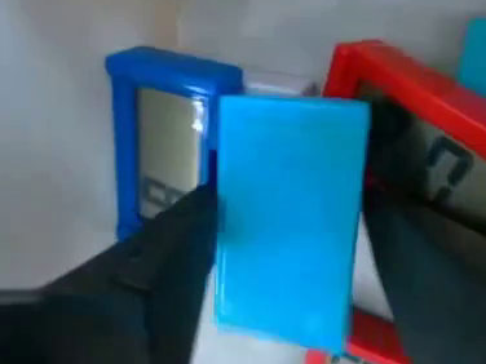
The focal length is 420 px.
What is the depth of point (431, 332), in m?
0.07
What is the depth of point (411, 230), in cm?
8.0
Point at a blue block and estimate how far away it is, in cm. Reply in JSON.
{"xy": [294, 140], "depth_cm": 9.1}
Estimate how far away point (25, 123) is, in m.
0.10
